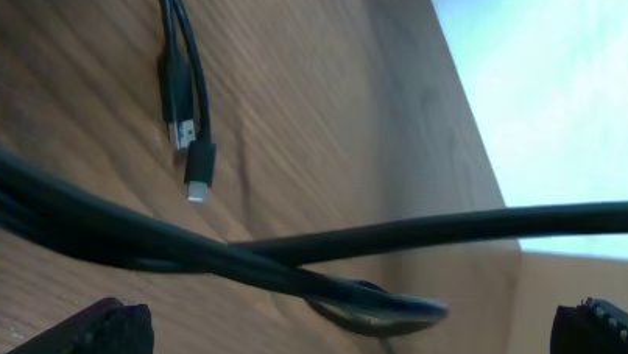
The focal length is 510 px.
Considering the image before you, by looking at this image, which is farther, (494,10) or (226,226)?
(494,10)

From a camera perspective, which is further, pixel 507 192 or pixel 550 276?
pixel 550 276

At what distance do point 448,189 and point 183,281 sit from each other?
381 millimetres

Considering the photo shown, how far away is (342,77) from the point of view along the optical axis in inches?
14.23

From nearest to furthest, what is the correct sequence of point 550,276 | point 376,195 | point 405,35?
point 376,195 < point 405,35 < point 550,276

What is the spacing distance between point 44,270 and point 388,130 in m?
0.296

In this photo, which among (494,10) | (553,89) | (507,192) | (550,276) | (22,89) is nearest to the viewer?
(22,89)

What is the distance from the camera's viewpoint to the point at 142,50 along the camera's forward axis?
0.222 meters

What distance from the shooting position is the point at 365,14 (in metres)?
0.386

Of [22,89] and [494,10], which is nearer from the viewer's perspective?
[22,89]

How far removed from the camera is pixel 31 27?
0.184m

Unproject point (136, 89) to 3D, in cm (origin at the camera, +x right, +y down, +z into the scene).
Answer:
(-7.6, -3.8, 22.1)

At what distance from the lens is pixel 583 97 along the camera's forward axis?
0.546 metres

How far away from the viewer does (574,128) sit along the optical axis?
23.43 inches

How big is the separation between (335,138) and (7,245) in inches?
8.65

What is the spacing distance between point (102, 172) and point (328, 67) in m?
0.180

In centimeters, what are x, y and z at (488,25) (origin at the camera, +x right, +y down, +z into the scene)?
(18.1, -15.6, 50.4)

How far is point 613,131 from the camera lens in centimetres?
57.8

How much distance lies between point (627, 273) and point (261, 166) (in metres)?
0.782

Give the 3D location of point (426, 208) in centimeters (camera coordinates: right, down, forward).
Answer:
(11.5, 3.1, 51.0)

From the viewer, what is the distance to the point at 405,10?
1.469ft

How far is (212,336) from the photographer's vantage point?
0.880ft

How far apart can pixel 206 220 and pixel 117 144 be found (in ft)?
0.207
